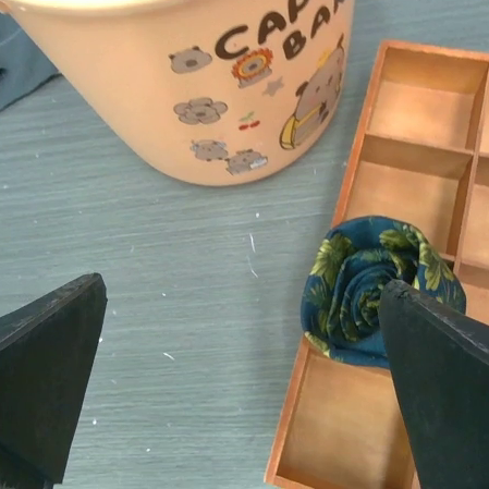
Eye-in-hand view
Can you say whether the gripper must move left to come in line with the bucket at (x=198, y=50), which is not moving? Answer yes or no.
Yes

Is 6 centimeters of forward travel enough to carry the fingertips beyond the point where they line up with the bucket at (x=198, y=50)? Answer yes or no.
No

